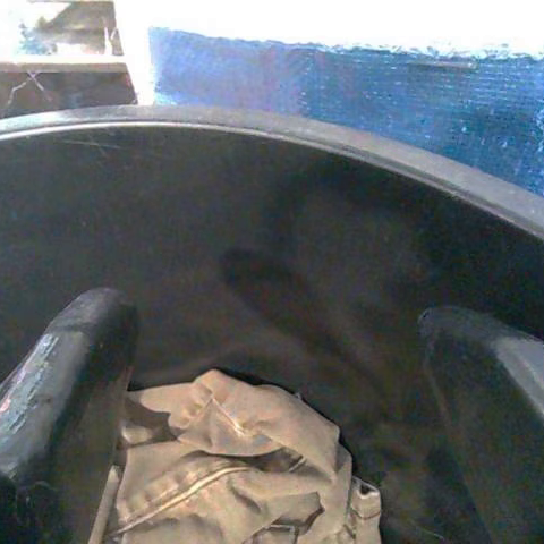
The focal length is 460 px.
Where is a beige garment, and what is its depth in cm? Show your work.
Pixel: (230, 461)
Edges: (125, 457), (349, 457)
Apparent span = 349 - 125 = 224 px
Physical span ≈ 11.1 cm
Depth = focal length × physical span / apparent span = 460 × 11.1 / 224 = 22.8 cm
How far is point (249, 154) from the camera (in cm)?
13.7
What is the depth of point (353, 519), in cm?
23.5
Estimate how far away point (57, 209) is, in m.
0.169
